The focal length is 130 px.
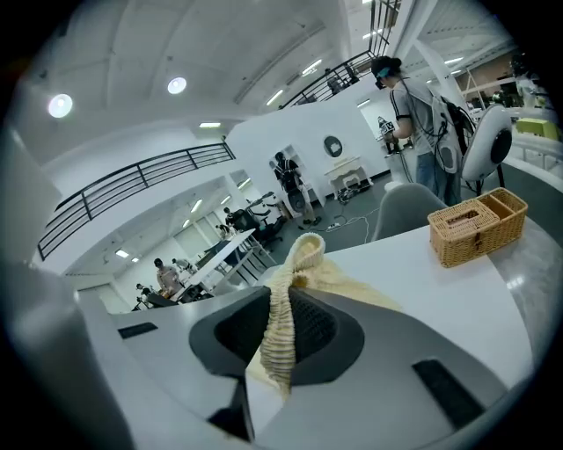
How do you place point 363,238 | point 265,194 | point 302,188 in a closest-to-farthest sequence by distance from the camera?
1. point 363,238
2. point 302,188
3. point 265,194

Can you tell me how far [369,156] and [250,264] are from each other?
12.892 ft

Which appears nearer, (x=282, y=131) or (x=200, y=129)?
(x=282, y=131)

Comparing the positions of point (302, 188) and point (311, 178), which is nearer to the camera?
point (302, 188)

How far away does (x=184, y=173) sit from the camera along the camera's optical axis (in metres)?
3.039

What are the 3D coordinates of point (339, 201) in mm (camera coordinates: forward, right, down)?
(3087, 1437, -500)

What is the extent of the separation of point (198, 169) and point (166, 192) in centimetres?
119.3

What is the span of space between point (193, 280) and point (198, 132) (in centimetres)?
664.7

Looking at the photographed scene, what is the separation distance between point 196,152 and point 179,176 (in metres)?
1.193

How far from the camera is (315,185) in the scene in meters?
3.537

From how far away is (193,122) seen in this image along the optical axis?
3.767 meters

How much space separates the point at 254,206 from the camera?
364.8 cm

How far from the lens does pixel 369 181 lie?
2.795m

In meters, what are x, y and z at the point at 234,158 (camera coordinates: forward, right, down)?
(4.545, -1.756, -2.375)

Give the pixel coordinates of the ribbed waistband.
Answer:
(295, 264)

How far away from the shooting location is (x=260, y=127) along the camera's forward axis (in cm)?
351.6

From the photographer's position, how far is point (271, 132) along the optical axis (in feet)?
11.390

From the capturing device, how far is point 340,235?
1930mm
